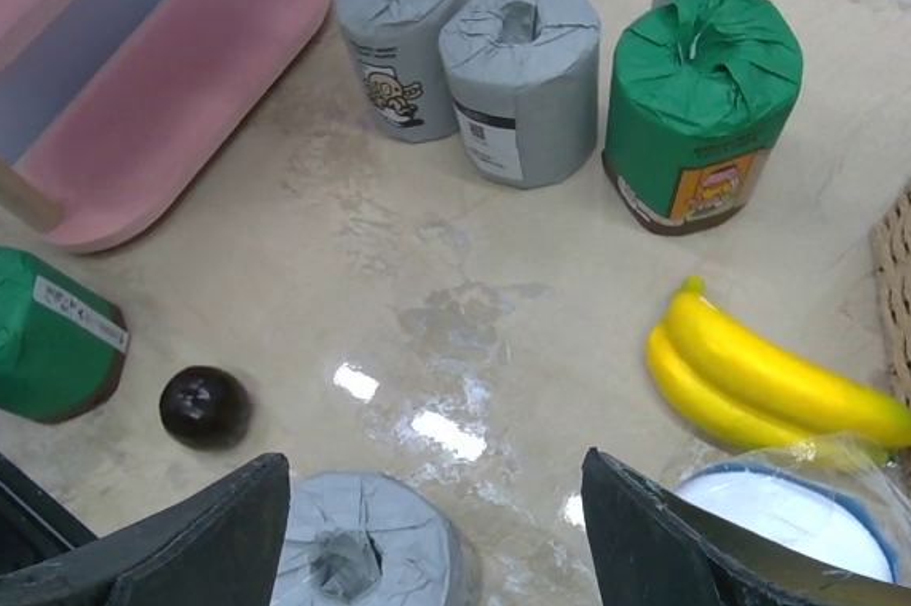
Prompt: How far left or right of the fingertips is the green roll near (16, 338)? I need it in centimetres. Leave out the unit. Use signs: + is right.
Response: -29.0

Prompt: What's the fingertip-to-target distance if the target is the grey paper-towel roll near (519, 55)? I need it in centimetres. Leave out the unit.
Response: 36.1

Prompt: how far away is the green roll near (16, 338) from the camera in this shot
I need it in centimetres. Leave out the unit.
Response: 42.8

